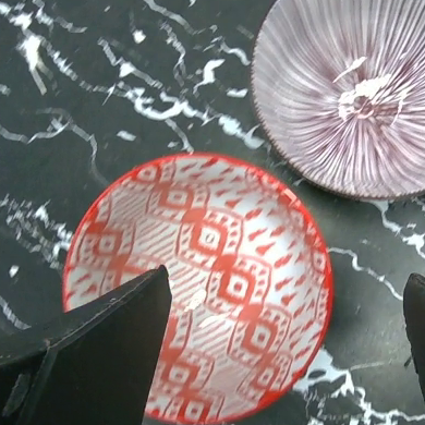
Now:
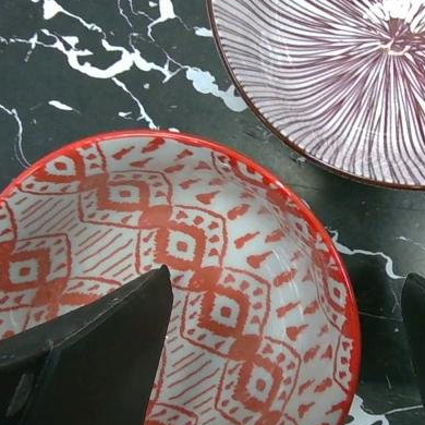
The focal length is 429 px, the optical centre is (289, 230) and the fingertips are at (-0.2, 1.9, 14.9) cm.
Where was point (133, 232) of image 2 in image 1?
[177, 226]
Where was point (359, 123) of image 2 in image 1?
[337, 160]
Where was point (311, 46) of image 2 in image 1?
[306, 109]
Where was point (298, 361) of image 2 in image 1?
[289, 318]
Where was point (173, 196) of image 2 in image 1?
[209, 201]
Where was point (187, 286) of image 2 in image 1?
[211, 267]
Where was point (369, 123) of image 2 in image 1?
[344, 160]
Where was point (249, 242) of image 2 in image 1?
[259, 236]
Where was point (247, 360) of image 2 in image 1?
[252, 320]
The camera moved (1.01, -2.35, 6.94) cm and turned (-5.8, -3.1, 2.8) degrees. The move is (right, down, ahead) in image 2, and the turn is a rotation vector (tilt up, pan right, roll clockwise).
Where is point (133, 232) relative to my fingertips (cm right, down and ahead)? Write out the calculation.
Match in image 1: (177, 226)
Lens distortion: small
With the camera's turn undone = (177, 226) rotated by (5.8, 3.1, -2.8) degrees = (200, 188)
Shift in x = 200 - 133 = 67 px
Pixels from centre = 200 - 289 = -89 px
Depth = (focal length * move right - pixels from centre * move ahead) / shift = (429 * 1.01 - (-89) * 6.94) / 67 = (433.29 - (-617.66)) / 67 = 1050.95 / 67 = 15.7 cm
Right of the camera = (x - centre x) * depth / focal length = (133 - 289) * 15.7 / 429 = -5.7 cm
Down from the camera = (y - centre y) * depth / focal length = (232 - 230) * 15.7 / 429 = 0.1 cm
From the fingertips = (right, down, depth) - fingertips = (-5.7, 0.1, 15.7) - (-0.2, 1.9, 14.9) = (-5.5, -1.8, 0.8) cm
Between the fingers? no
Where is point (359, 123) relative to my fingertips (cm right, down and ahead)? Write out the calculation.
Match in image 1: (337, 160)
Lens distortion: small
With the camera's turn undone = (337, 160) rotated by (5.8, 3.1, -2.8) degrees = (357, 111)
Shift in y = 111 - 123 = -12 px
Pixels from centre = 111 - 230 = -119 px
Depth = (focal length * move down - pixels from centre * move ahead) / shift = (429 * (-2.35) - (-119) * 6.94) / (-12) = (-1008.15 - (-825.86)) / (-12) = -182.29 / (-12) = 15.2 cm
Right of the camera = (x - centre x) * depth / focal length = (359 - 289) * 15.2 / 429 = 2.5 cm
Down from the camera = (y - centre y) * depth / focal length = (123 - 230) * 15.2 / 429 = -3.8 cm
From the fingertips = (right, down, depth) - fingertips = (2.5, -3.8, 15.2) - (-0.2, 1.9, 14.9) = (2.7, -5.7, 0.3) cm
Between the fingers? no
